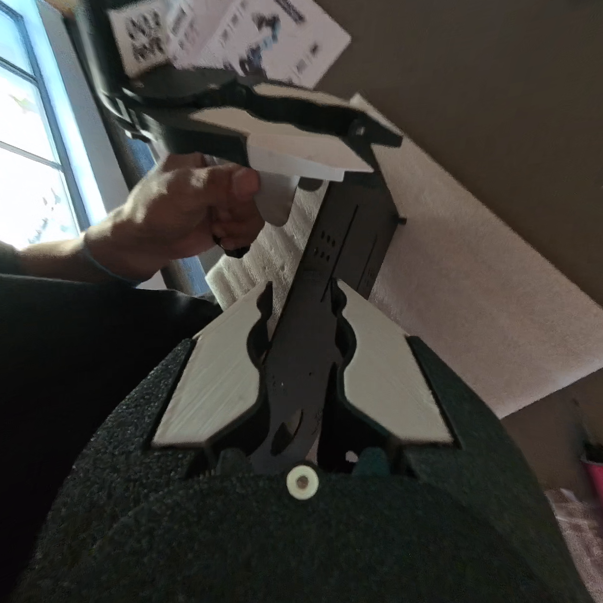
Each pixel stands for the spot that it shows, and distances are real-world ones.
The estimated distance from the point at <188, 406> to the point at <559, 221> is 27 cm.
From the viewpoint of this photo, the point at <9, 114> is 236 cm away.
The estimated depth of the point at <499, 440> from the camera is 6 cm.
The depth of the point at <569, 29> is 20 cm.
